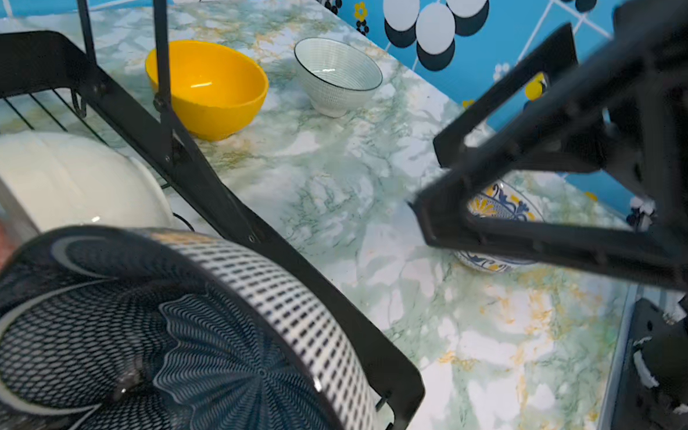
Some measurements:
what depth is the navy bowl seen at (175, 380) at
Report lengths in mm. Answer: I'd say 132 mm.
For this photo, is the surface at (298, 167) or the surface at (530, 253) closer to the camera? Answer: It looks like the surface at (530, 253) is nearer.
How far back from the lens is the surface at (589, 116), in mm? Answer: The camera is 88 mm from the surface at (589, 116).
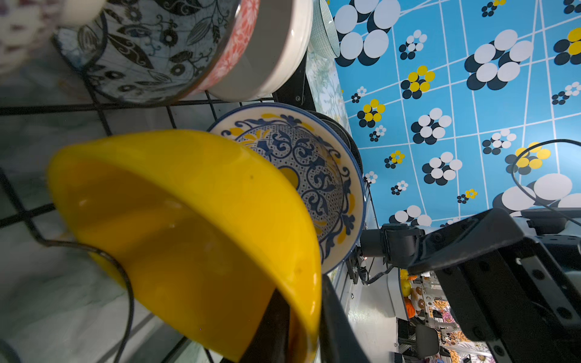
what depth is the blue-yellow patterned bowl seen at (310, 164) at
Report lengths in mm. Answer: I'd say 173 mm.
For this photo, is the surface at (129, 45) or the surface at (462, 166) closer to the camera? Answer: It looks like the surface at (129, 45) is nearer.
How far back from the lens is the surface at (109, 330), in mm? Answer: The camera is 109 mm from the surface at (109, 330).
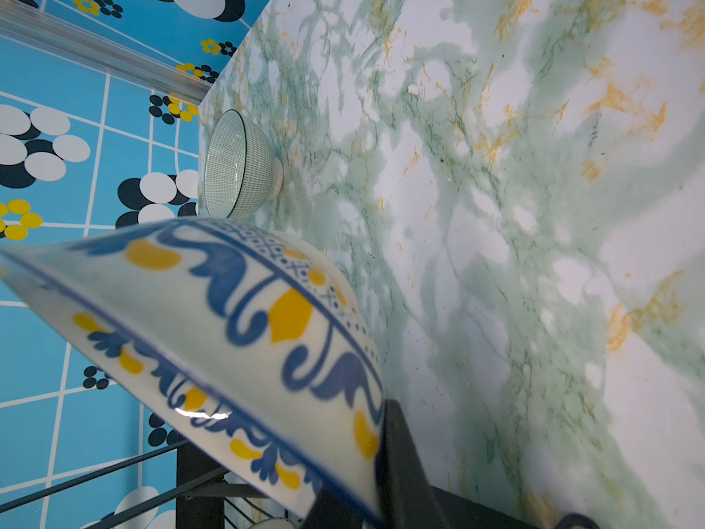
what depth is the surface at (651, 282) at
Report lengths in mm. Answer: I'd say 121 mm.
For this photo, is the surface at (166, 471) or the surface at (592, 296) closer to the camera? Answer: It looks like the surface at (592, 296) is nearer.
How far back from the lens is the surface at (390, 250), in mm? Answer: The camera is 225 mm from the surface at (390, 250).
